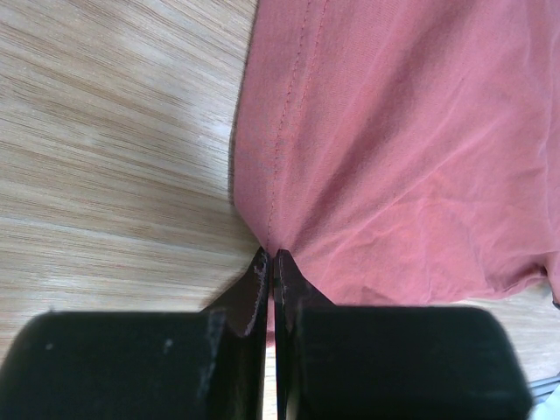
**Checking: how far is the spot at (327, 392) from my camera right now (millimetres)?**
about 30 millimetres

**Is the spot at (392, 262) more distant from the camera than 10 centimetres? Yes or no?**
yes

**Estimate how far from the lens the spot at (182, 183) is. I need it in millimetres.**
about 119 millimetres

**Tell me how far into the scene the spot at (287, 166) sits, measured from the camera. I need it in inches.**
about 5.3 inches

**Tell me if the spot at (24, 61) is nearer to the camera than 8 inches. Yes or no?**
yes

